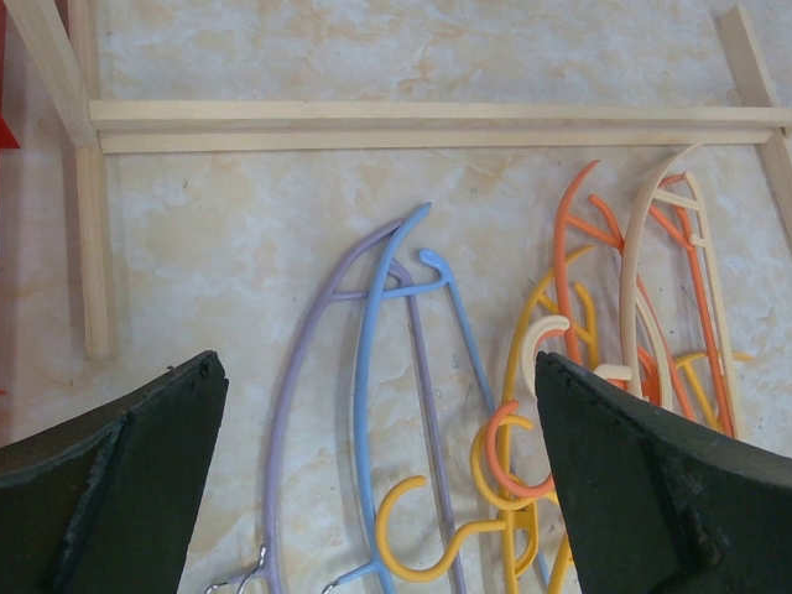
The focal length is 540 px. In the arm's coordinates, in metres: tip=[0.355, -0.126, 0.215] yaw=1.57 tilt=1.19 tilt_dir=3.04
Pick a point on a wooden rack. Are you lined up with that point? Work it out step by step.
Wooden rack: at (113, 126)
Going straight down, the gripper lands at: (296, 421)
Error right in the picture ≈ -0.120 m
Error up in the picture ≈ 0.160 m
Picture right, in the arm's axes = (cos(yaw), sin(yaw)) = (cos(1.57), sin(1.57)) = (0.001, 1.000)
Picture up, in the arm's axes = (-sin(yaw), cos(yaw)) = (-1.000, 0.001)
Move = error right × picture right + error up × picture up = -0.120 × (0.001, 1.000) + 0.160 × (-1.000, 0.001) = (-0.160, -0.120) m
New position = tip + move = (0.355, -0.126) + (-0.160, -0.120) = (0.195, -0.246) m
Distance to move = √((-0.160)² + (-0.120)²) = 0.200 m
Lined up (within 0.02 m)? 0.200 ≥ 0.02, so no
